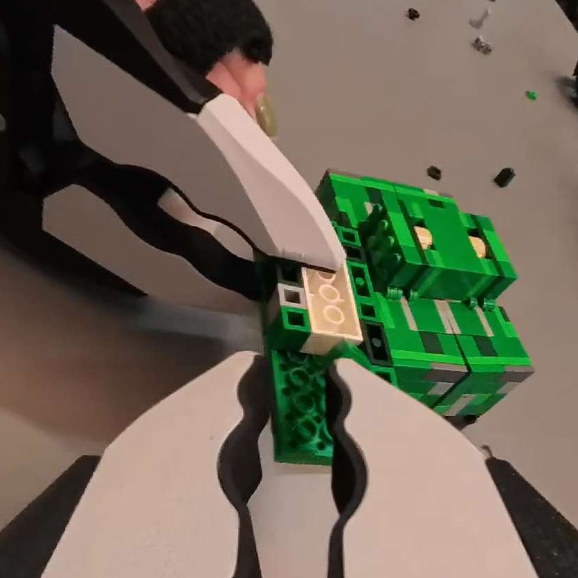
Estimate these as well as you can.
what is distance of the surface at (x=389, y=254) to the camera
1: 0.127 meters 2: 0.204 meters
2
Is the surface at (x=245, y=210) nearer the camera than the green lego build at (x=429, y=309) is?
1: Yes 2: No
1
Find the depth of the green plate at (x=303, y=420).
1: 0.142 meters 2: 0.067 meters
1
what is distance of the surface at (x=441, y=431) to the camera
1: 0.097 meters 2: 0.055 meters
1
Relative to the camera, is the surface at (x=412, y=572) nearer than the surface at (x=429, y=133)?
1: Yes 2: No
1
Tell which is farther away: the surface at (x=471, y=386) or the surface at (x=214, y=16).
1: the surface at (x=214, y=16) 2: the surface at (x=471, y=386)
2
